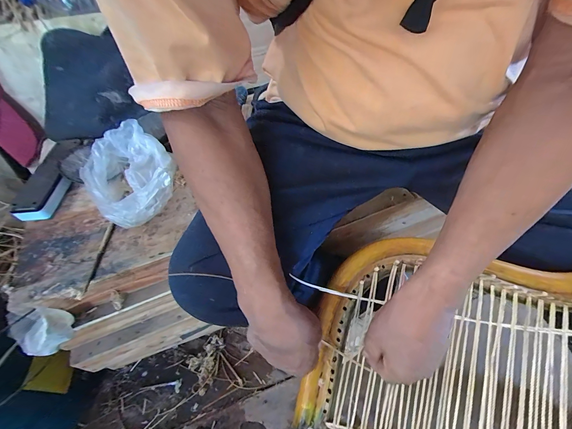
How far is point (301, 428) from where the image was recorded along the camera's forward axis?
1.080 feet

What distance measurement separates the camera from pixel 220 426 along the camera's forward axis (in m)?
0.48

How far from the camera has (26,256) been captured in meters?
0.37

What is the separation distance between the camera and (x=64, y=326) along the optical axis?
0.34 meters

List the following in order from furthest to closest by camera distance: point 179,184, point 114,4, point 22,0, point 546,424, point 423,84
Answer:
point 22,0, point 179,184, point 546,424, point 423,84, point 114,4

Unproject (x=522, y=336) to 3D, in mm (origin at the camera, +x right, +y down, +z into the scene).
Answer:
(278, 144, 311)

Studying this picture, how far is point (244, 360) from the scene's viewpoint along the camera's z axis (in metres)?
0.57

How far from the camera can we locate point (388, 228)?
0.52m

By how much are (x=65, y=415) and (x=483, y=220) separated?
0.73 meters

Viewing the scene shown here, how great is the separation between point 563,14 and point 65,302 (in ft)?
1.90

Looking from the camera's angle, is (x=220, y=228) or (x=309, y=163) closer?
(x=220, y=228)

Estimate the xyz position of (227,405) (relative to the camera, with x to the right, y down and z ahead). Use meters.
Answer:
(-0.111, 0.367, 0.505)

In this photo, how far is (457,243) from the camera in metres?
0.23

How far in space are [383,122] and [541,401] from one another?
35.3 centimetres

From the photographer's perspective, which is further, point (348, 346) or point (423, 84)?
point (348, 346)

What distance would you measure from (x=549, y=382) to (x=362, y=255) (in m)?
0.24

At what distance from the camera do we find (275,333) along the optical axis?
0.24 metres

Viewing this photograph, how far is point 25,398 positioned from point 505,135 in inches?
30.80

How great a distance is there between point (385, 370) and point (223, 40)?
1.129 ft

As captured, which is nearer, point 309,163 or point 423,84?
point 423,84

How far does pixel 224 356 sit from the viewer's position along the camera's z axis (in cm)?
57.1

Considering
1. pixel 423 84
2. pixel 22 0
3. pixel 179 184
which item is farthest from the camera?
pixel 22 0

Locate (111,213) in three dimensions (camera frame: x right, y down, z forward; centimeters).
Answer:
(-24.2, -0.2, 36.7)
